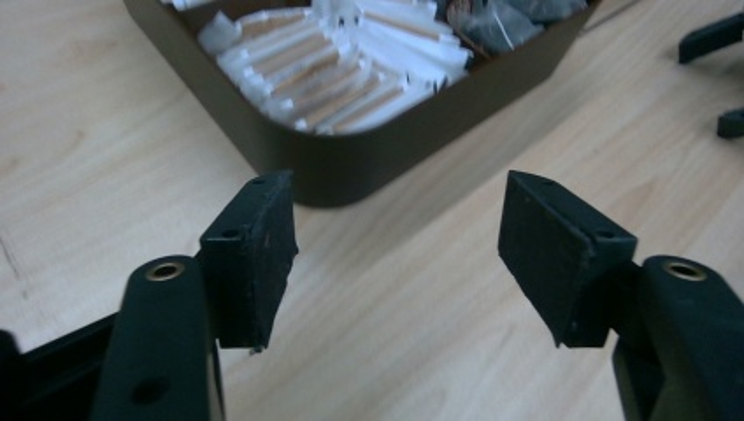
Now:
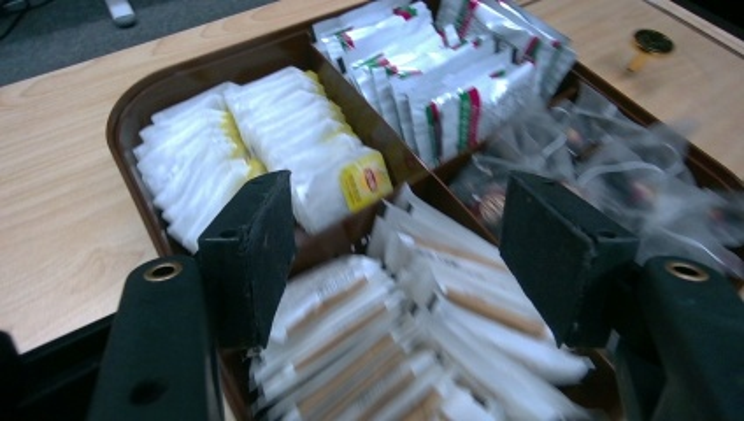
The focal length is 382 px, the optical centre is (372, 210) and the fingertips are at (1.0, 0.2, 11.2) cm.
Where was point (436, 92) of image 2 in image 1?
out of view
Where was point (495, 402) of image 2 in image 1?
[400, 75]
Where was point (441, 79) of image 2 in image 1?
out of view
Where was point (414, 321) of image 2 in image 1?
[341, 28]
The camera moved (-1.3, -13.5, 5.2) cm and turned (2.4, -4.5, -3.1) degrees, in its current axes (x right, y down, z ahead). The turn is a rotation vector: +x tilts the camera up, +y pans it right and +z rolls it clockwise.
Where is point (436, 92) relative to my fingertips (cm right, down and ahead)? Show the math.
In image 1: out of view, so can't triangulate
Estimated depth ≈ 21.3 cm
Right of the camera = (x - centre x) · depth / focal length = (436 - 372) · 21.3 / 382 = 3.6 cm
Down from the camera = (y - centre y) · depth / focal length = (92 - 210) · 21.3 / 382 = -6.6 cm
From the fingertips = (right, down, depth) - fingertips = (3.6, -6.6, 21.3) - (1.0, 0.2, 11.2) = (2.6, -6.8, 10.1) cm
Would the fingertips close on that exact spot? no
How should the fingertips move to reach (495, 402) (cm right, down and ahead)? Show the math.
In image 1: (400, 75)
Lens distortion: small
With the camera's turn undone = (400, 75) rotated by (-2.4, 4.5, 3.1) degrees = (437, 94)
Shift in y = 94 - 402 = -308 px
Pixels from centre = 94 - 210 = -116 px
Depth = (focal length · move down - pixels from centre · move ahead) / shift = (382 · (-13.5) - (-116) · 5.2) / (-308) = (-5157 - (-603.2)) / (-308) = -4553.8 / (-308) = 14.8 cm
Right of the camera = (x - centre x) · depth / focal length = (495 - 372) · 14.8 / 382 = 4.8 cm
Down from the camera = (y - centre y) · depth / focal length = (402 - 210) · 14.8 / 382 = 7.4 cm
From the fingertips = (right, down, depth) - fingertips = (4.8, 7.4, 14.8) - (1.0, 0.2, 11.2) = (3.8, 7.2, 3.6) cm
Would the fingertips close on that exact spot? no
